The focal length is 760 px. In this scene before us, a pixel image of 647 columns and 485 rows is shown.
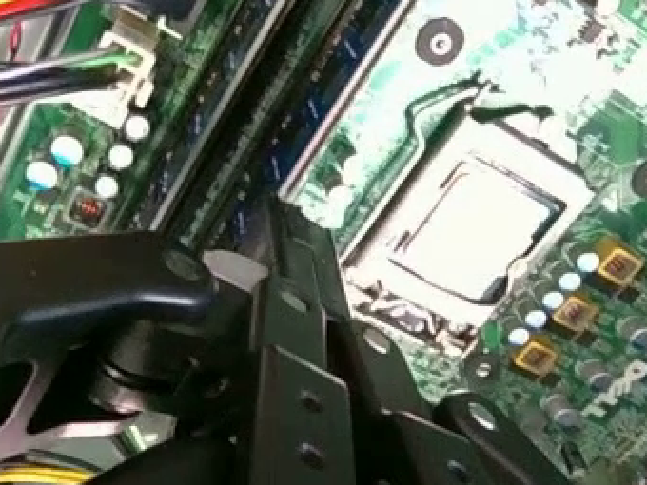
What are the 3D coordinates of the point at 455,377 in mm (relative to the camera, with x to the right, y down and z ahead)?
(42, 43, 245)

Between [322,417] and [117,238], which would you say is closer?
[322,417]

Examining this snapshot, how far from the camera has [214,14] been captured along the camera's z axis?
18.0 cm

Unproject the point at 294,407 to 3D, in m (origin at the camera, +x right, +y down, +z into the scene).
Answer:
(-0.004, 0.020, 0.092)

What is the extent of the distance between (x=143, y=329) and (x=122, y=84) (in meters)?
0.075

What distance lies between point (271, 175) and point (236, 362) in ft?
0.276

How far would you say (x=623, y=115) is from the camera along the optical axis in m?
0.209

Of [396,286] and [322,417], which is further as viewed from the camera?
[396,286]

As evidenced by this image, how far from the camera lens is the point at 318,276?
144 mm

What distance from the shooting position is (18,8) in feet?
0.412

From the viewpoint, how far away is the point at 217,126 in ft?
0.573

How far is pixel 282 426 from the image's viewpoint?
8.7 centimetres

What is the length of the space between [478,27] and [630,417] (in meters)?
0.149

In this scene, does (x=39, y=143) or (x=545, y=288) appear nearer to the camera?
(x=39, y=143)

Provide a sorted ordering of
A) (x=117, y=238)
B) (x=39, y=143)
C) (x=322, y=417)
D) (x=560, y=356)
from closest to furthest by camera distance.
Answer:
1. (x=322, y=417)
2. (x=117, y=238)
3. (x=39, y=143)
4. (x=560, y=356)

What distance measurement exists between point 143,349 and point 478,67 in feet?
0.406

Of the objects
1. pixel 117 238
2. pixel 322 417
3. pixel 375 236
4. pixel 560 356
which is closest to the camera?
pixel 322 417

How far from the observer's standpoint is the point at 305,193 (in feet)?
0.677

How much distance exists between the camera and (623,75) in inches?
7.99

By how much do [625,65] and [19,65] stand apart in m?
0.147

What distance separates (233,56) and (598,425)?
0.589 feet

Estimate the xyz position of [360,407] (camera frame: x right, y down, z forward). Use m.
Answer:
(0.005, 0.025, 0.114)

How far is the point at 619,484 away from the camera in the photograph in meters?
0.275
